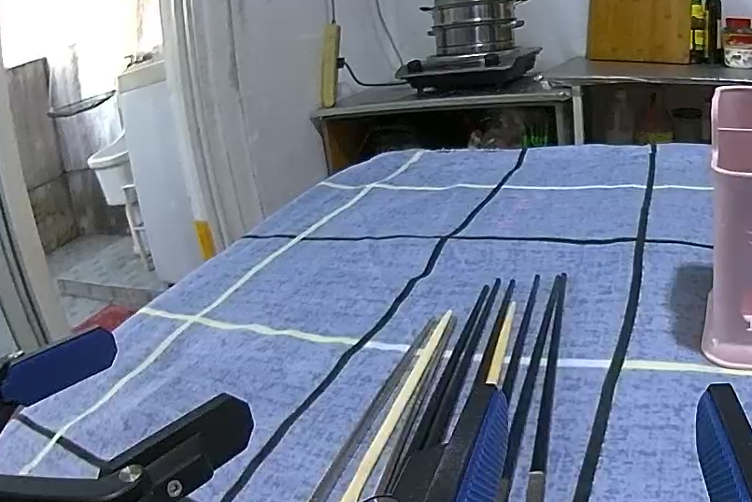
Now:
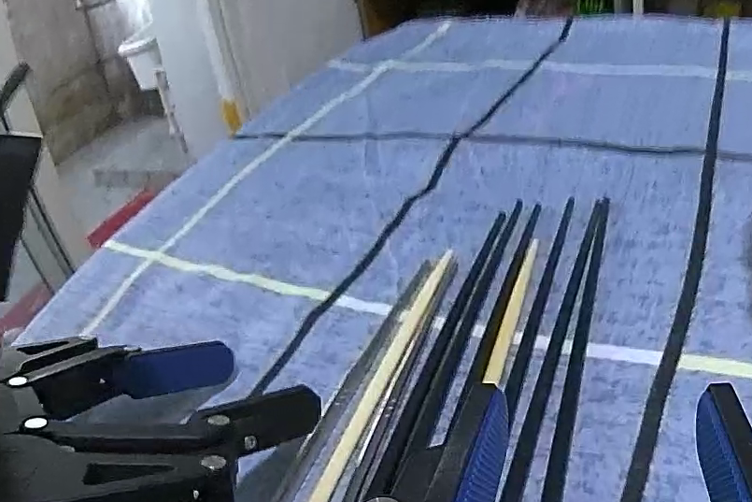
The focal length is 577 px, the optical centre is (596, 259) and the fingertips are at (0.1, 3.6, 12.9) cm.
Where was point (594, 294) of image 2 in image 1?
[560, 331]
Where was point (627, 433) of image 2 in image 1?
[590, 405]
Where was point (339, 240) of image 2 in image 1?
[359, 308]
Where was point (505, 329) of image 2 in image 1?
[497, 355]
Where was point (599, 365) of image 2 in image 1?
[566, 370]
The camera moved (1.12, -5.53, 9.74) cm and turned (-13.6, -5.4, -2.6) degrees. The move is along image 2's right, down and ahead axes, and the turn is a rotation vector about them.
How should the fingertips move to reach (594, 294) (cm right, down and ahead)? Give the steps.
Same point in image 1: (560, 331)
Lens distortion: small
Corrected for the turn = (560, 331) rotated by (13.6, 5.4, 2.6) degrees = (615, 193)
Disparity in y = 193 - 294 = -101 px
Pixels from centre = 193 - 259 = -66 px
Depth = (focal length × move down - pixels from centre × move ahead) / disparity = (577 × (-5.53) - (-66) × 9.74) / (-101) = (-3190.81 - (-642.84)) / (-101) = -2547.97 / (-101) = 25.2 cm
Right of the camera = (x - centre x) × depth / focal length = (594 - 596) × 25.2 / 577 = -0.1 cm
Down from the camera = (y - centre y) × depth / focal length = (294 - 259) × 25.2 / 577 = 1.5 cm
Offset = (right, down, depth) - fingertips = (-0.1, 1.5, 25.2) - (0.1, 3.6, 12.9) = (-0.2, -2.1, 12.3) cm
If I closed now, would that point be between the fingertips? no
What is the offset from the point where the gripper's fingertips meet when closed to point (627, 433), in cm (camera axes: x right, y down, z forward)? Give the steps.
Same point in image 1: (590, 405)
Lens distortion: small
Corrected for the turn = (590, 405) rotated by (13.6, 5.4, 2.6) degrees = (641, 266)
Disparity in y = 266 - 433 = -167 px
Pixels from centre = 266 - 259 = 7 px
Depth = (focal length × move down - pixels from centre × move ahead) / disparity = (577 × (-5.53) - 7 × 9.74) / (-167) = (-3190.81 - 68.18) / (-167) = -3258.99 / (-167) = 19.5 cm
Right of the camera ≈ 1.1 cm
Down from the camera ≈ 6.1 cm
Offset = (right, down, depth) - fingertips = (1.1, 6.1, 19.5) - (0.1, 3.6, 12.9) = (1.0, 2.5, 6.6) cm
If I closed now, would that point be between the fingertips? no
